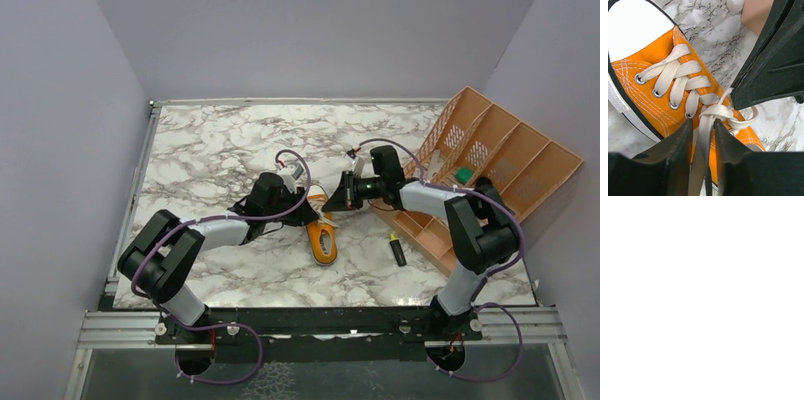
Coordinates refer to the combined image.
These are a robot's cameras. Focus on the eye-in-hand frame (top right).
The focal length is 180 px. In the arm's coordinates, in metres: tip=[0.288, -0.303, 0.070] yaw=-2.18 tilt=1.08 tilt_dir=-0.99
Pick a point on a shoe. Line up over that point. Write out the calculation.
Shoe: at (647, 104)
Spot straight below the gripper: (703, 122)
Error right in the picture ≈ -0.041 m
Error up in the picture ≈ 0.015 m
Picture right, in the arm's axes = (cos(yaw), sin(yaw)) = (cos(-2.18), sin(-2.18)) = (-0.572, -0.820)
Picture up, in the arm's axes = (-sin(yaw), cos(yaw)) = (0.820, -0.572)
Move = error right × picture right + error up × picture up = -0.041 × (-0.572, -0.820) + 0.015 × (0.820, -0.572) = (0.036, 0.025) m
New position = tip + move = (0.288, -0.303) + (0.036, 0.025) = (0.324, -0.278) m
Distance to move = √(0.036² + 0.025²) = 0.044 m
Already lined up (within 0.02 m)? 0.044 ≥ 0.02, so no
